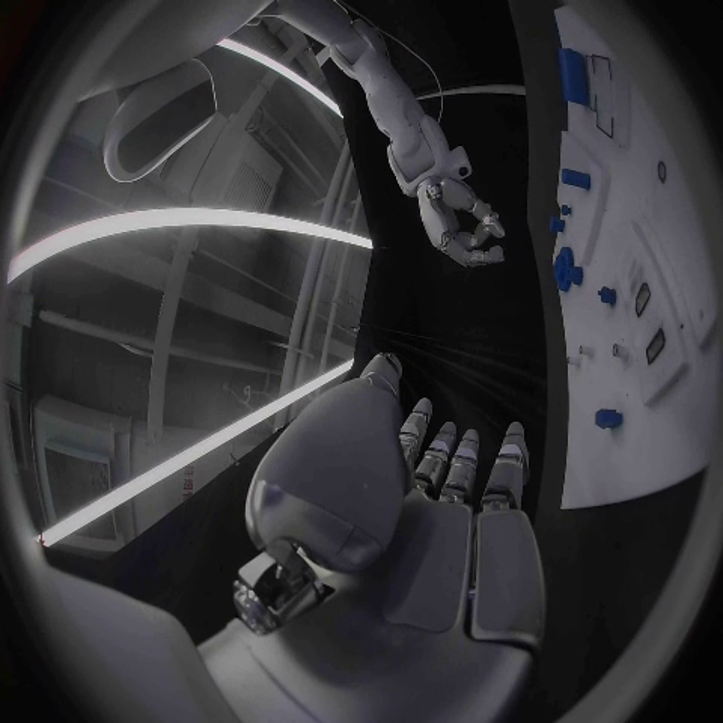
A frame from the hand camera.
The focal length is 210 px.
Query: Given 200 cm, is point (202, 446) nearer the camera than that?
a: No
b: Yes
Result: b
